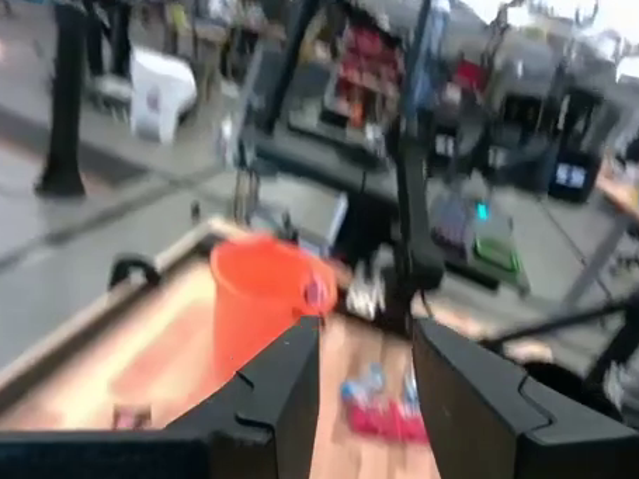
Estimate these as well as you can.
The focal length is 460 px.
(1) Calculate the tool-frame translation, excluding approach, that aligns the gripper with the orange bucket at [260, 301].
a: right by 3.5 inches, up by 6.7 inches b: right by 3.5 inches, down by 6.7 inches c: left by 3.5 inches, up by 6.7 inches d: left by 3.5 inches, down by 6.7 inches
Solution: d
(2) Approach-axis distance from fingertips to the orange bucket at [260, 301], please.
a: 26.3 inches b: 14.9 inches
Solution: b
